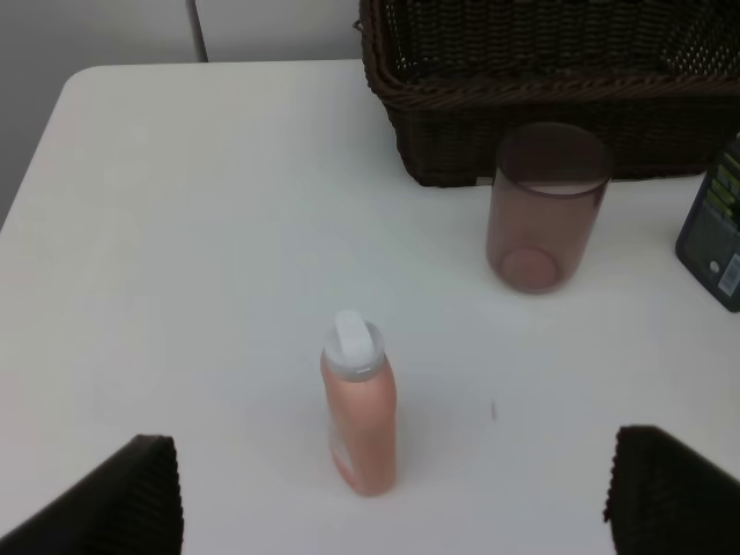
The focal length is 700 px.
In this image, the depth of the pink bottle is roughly 32.1 centimetres.
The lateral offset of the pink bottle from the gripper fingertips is 0.9 centimetres left.
